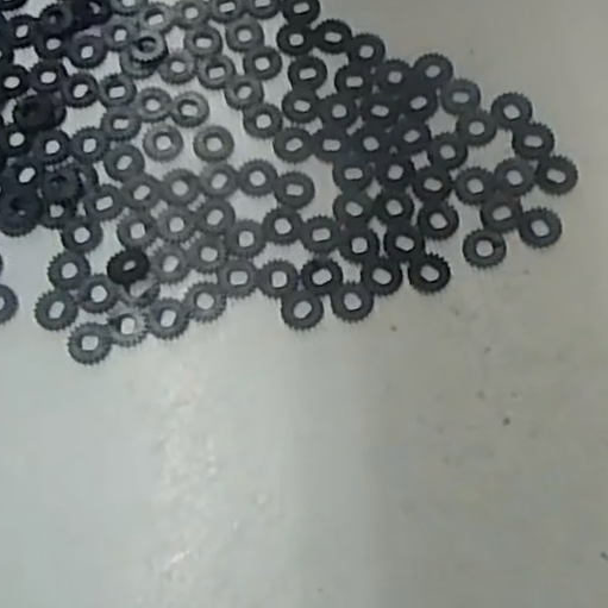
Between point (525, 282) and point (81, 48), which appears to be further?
point (81, 48)

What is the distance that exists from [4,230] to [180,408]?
0.067m

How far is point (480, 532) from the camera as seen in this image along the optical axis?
0.196 m

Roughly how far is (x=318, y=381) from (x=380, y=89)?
0.272 feet

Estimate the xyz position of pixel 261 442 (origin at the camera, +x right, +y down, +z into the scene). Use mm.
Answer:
(-10, 33, 203)

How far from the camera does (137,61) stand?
235 mm

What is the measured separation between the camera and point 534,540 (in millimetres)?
195

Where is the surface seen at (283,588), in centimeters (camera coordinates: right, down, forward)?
(-0.5, 6.5, 19.3)

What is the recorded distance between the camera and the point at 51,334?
211 millimetres

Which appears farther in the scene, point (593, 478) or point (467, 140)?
point (467, 140)

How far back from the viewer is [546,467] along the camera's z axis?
0.655ft

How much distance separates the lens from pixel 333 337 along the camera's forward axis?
211 millimetres

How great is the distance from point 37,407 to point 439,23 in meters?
0.150

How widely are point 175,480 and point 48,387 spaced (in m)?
0.040

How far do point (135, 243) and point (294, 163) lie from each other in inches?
1.85

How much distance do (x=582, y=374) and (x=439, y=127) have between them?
0.245 ft

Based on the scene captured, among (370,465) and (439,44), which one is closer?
(370,465)

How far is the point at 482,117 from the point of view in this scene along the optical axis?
0.744 ft

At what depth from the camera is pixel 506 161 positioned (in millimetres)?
222

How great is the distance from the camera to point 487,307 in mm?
212

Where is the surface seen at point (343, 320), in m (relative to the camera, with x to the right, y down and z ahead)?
(0.010, 0.004, 0.212)
